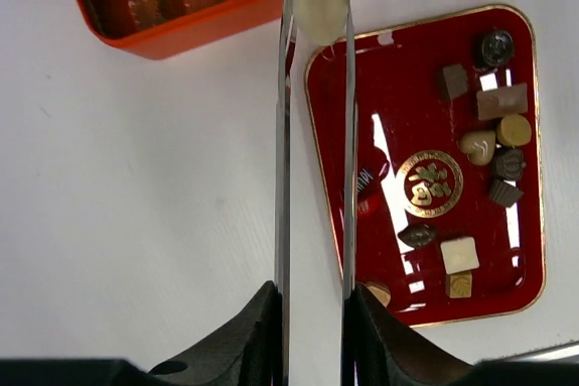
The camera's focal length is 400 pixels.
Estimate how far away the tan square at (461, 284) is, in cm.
33.6
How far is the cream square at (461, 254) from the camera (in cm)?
32.7
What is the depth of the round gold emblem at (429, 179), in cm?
33.8
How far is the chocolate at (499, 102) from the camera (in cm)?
28.2
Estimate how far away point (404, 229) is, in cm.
33.8
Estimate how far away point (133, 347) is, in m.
0.394
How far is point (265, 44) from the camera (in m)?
0.307
